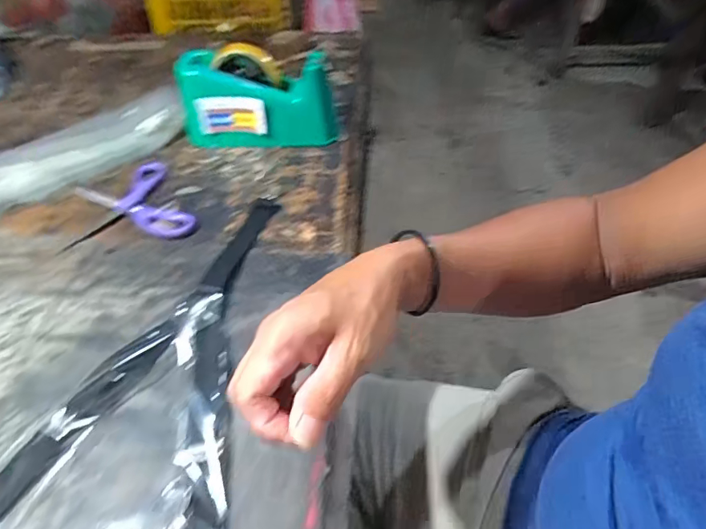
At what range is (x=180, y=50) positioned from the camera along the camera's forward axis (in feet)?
2.798

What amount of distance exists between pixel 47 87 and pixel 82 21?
44.3 centimetres

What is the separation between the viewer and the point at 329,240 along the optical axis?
51.8cm

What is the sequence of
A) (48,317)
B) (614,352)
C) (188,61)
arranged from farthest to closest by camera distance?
(614,352) → (188,61) → (48,317)

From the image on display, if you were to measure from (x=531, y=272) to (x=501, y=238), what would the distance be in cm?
3.7

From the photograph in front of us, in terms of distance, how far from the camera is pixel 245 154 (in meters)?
0.632

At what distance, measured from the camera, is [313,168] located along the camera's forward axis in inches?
23.67

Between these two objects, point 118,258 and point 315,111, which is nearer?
point 118,258

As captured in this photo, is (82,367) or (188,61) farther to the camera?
(188,61)

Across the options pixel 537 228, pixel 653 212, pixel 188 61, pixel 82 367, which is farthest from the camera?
pixel 188 61

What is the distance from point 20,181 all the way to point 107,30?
0.677 m

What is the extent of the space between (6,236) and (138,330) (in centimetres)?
22.7

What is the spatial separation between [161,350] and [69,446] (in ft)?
0.319

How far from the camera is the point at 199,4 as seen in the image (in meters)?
0.929

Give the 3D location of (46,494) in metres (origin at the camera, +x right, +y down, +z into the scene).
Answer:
(-0.221, 0.166, 0.343)

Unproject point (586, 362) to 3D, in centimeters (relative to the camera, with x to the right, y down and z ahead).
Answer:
(65.0, 27.3, 131.9)

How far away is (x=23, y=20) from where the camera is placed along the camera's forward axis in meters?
1.033

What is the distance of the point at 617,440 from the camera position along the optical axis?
0.300 m

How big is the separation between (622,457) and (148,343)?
377 mm

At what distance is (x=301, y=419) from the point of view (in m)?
0.259

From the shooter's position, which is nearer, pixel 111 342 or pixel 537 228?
pixel 537 228

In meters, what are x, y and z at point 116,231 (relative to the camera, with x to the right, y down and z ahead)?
(-0.265, -0.037, 0.531)

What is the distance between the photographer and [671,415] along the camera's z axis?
0.825 feet
